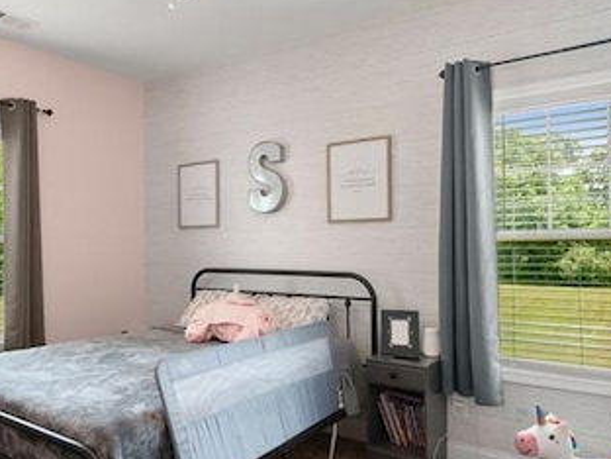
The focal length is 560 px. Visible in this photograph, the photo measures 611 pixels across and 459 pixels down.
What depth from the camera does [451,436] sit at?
3.35 meters

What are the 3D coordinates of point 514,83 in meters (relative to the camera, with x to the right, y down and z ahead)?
(1.06, -0.77, 3.23)

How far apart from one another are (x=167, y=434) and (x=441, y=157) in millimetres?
2128

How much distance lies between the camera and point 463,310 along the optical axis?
124 inches

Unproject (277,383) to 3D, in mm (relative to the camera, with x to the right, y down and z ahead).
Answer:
(-151, 726, 2648)

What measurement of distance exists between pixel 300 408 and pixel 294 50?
2.38 meters

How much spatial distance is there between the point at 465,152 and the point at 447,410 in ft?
4.72

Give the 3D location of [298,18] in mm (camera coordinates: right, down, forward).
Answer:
(-70, -1301, 3516)

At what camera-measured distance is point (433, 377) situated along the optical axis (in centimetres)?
318

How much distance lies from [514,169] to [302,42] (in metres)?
1.57

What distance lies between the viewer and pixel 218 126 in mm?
4203

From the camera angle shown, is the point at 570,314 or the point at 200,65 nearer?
the point at 570,314

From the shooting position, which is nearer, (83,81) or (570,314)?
(570,314)

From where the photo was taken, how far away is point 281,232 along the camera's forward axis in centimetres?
392

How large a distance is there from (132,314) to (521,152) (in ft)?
9.95

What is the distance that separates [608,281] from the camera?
3.10 metres

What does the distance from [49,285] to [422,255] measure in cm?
251

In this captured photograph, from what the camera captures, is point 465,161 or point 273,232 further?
point 273,232

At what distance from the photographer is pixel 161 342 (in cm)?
323

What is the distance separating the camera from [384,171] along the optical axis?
139 inches

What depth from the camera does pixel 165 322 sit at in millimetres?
4417
